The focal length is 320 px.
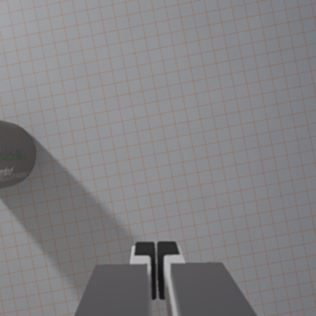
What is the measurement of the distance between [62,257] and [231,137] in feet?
0.78

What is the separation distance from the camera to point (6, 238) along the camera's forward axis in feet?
1.20

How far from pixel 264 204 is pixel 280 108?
4.33 inches

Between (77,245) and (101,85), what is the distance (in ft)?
0.60

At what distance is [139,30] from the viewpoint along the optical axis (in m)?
0.37

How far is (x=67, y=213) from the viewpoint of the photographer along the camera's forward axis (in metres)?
0.37

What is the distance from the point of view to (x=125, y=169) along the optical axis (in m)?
0.37

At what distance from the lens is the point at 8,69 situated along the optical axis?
1.193ft

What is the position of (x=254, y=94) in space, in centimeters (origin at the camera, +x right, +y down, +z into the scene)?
(10.9, -7.2, 36.9)

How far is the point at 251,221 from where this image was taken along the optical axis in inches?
14.59

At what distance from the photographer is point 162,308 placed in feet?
1.21

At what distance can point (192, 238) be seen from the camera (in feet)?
1.21

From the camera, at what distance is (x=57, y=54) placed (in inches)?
14.36

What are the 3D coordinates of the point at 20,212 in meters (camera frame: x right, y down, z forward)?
(-0.157, 0.062, 0.366)

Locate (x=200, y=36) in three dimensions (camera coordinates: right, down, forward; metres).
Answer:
(0.048, -0.137, 0.368)

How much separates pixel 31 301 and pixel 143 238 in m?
0.15
